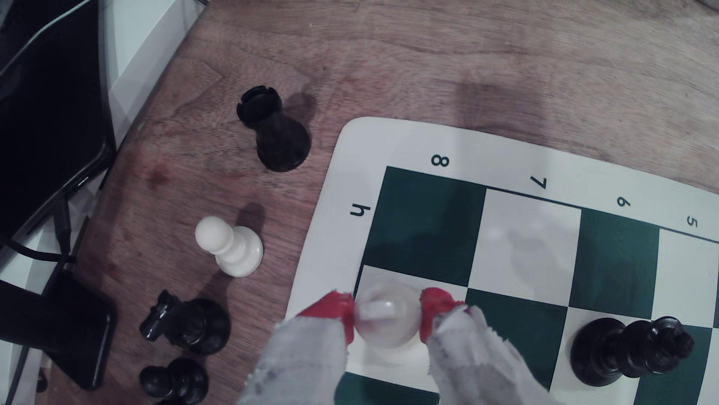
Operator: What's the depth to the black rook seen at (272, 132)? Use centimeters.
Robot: About 15.4 centimetres.
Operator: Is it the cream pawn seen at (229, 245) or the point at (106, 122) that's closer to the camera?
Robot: The nearer one is the cream pawn seen at (229, 245).
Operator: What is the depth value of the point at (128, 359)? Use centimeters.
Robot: Roughly 15.7 centimetres.
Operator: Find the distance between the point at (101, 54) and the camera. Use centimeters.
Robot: Roughly 21.2 centimetres from the viewpoint.
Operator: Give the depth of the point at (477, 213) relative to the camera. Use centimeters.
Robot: Somewhere near 16.1 centimetres.
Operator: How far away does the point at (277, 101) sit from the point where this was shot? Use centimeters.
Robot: The point at (277, 101) sits about 14.7 centimetres away.
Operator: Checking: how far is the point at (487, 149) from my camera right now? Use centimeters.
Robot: Estimated at 16.8 centimetres.
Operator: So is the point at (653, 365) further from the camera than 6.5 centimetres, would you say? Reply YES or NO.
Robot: YES
